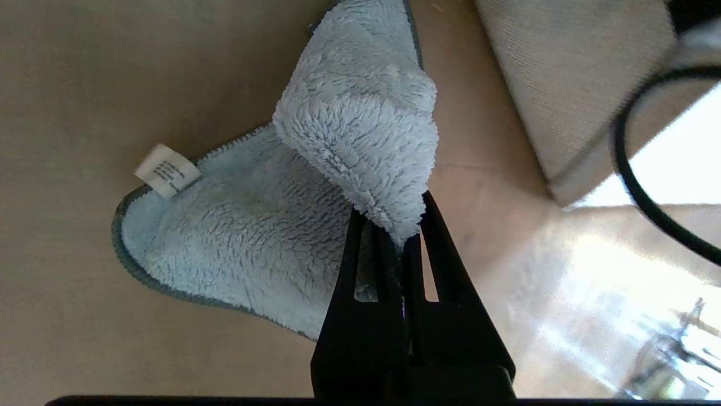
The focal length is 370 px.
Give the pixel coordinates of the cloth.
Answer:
(293,225)

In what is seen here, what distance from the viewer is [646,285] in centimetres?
77.7

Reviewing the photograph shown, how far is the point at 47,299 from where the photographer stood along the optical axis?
189 millimetres

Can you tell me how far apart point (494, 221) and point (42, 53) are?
1.214 feet

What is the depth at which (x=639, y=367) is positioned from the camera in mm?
1071

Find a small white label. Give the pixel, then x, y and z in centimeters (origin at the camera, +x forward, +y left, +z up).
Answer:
(168, 170), at (17.9, 9.5, 1.8)

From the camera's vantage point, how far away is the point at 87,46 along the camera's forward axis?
161 millimetres

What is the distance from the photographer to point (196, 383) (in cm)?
26.3

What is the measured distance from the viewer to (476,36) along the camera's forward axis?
28.1 cm

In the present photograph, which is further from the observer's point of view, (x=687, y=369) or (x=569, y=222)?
(x=687, y=369)

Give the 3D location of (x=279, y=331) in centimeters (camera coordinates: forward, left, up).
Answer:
(28.6, 6.4, -9.8)

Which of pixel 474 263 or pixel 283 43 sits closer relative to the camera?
pixel 283 43

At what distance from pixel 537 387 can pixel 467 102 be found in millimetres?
599

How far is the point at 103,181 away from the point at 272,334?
162 millimetres

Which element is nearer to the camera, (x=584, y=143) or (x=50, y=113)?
(x=50, y=113)

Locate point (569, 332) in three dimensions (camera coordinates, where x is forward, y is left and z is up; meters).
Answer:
(0.636, -0.366, -0.221)

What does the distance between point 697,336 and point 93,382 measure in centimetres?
177.3

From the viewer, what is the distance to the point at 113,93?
6.81 inches

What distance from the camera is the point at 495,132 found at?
1.098 feet
